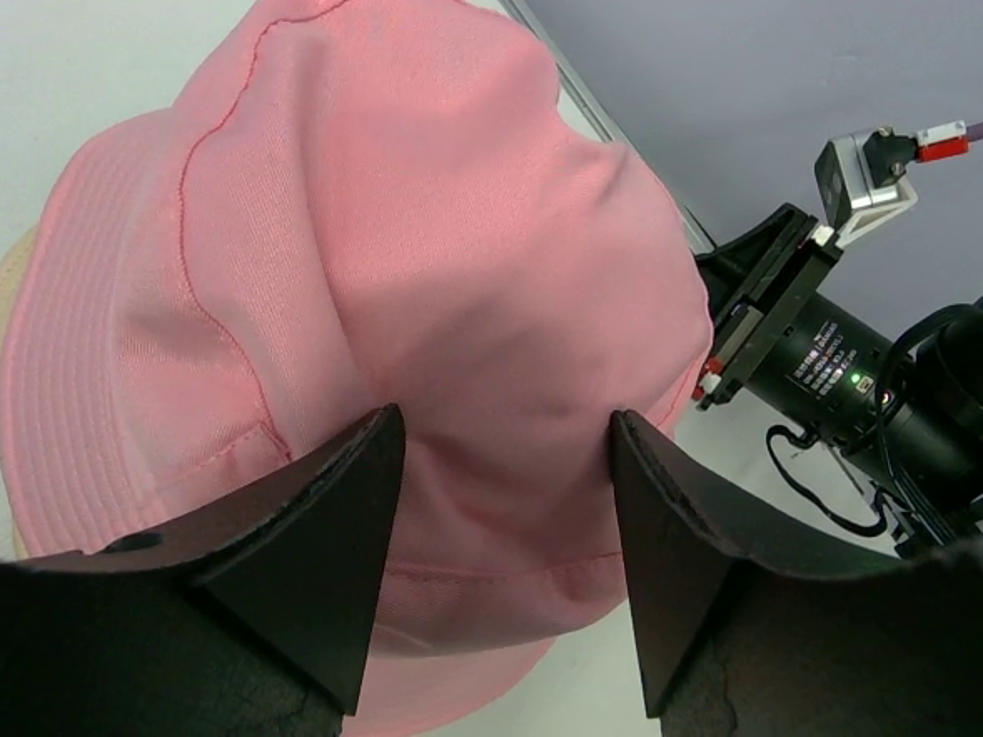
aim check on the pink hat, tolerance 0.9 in no
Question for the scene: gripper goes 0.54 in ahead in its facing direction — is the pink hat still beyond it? yes
